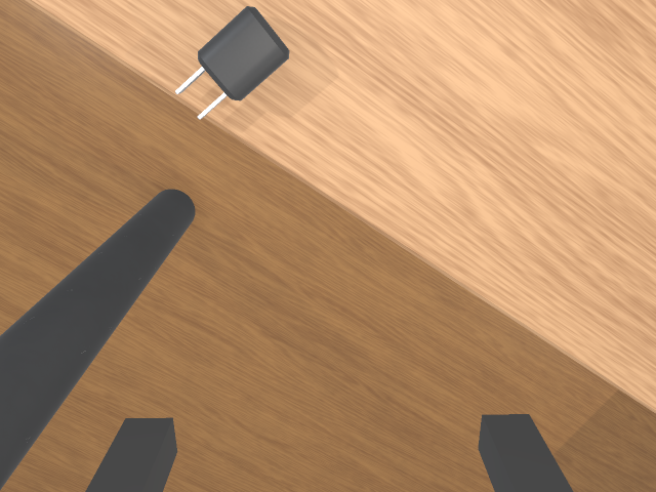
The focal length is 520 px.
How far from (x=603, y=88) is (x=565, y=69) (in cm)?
2.0

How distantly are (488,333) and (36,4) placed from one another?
1.154 m

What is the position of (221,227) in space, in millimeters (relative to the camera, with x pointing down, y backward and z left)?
(-40, -1098, 225)

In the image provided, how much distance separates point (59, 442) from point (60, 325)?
0.917 meters

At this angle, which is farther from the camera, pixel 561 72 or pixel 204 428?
pixel 204 428

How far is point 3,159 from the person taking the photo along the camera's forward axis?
1.034 meters

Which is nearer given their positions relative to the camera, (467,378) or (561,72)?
(561,72)

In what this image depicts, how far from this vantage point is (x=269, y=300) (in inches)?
45.68

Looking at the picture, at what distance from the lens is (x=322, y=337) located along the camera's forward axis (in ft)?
3.927

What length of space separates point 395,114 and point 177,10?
0.098 meters

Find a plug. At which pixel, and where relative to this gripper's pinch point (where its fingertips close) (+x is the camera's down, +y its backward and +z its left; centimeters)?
(240, 56), offset (-11.7, -6.9, 3.3)

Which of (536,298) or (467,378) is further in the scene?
(467,378)

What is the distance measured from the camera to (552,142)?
23.1 centimetres

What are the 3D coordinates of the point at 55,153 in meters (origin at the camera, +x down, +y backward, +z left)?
(-0.185, -1.034, 0.543)

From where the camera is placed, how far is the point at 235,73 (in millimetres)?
199

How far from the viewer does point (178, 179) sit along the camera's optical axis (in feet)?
3.478

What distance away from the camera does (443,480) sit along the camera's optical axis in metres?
1.354

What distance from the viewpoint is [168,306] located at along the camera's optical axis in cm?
115.7
